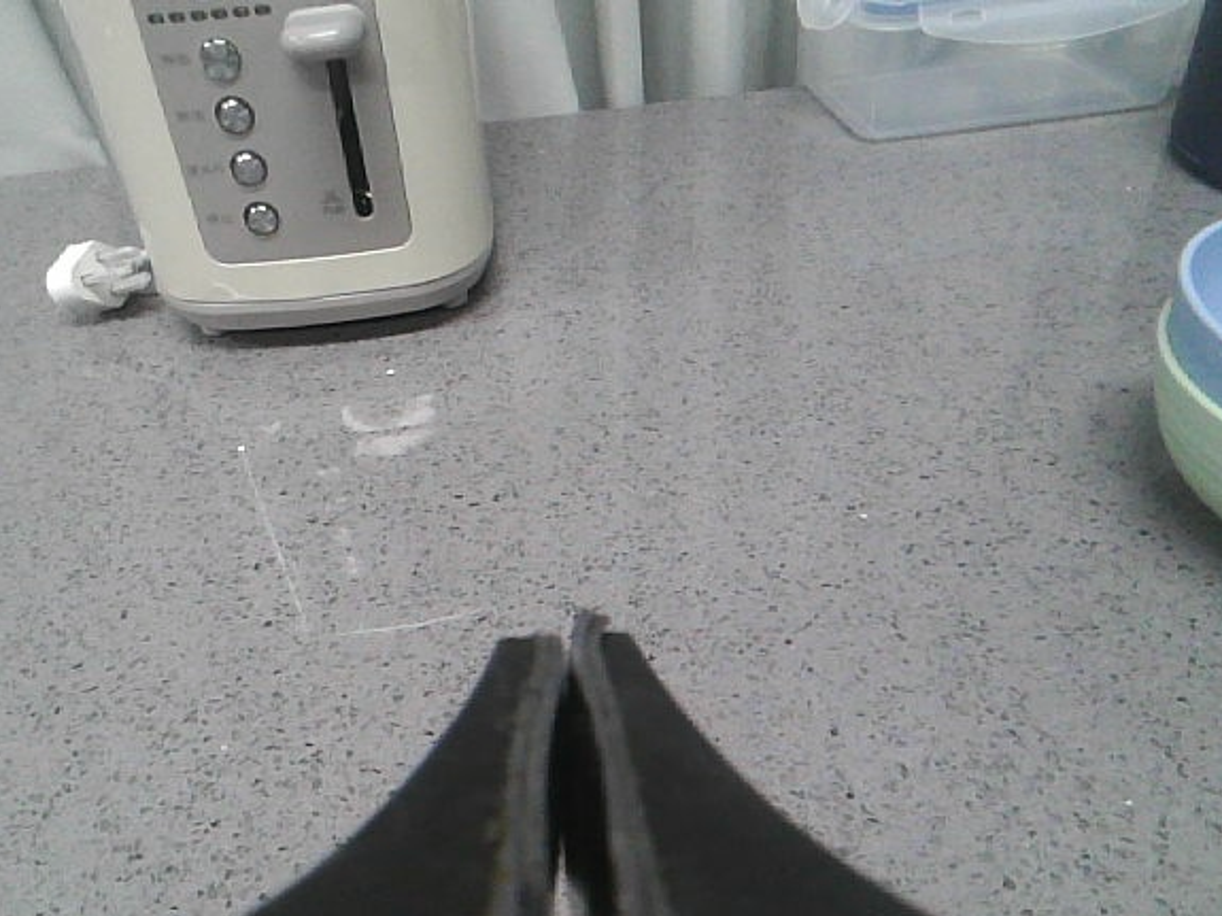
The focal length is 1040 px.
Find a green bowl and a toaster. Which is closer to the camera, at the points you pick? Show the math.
Green bowl: at (1201, 434), depth ≈ 30.3 cm
Toaster: at (294, 143), depth ≈ 40.1 cm
Depths: 30.3 < 40.1
Closer: green bowl
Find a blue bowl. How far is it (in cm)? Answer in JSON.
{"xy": [1210, 349], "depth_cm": 29.4}
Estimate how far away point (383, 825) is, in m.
0.08
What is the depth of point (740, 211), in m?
0.54
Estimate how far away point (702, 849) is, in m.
0.07
